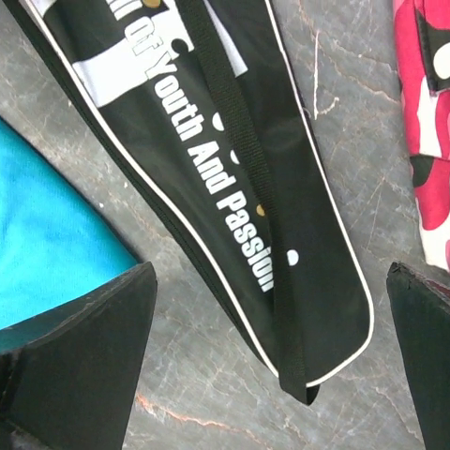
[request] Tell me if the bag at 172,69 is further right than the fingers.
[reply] no
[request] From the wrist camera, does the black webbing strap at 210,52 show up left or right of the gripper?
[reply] left
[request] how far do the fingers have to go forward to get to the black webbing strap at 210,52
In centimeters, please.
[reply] 16.4 centimeters
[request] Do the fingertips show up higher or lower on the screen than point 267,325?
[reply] higher
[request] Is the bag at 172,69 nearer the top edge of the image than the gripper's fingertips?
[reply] yes
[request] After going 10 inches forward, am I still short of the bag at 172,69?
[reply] no
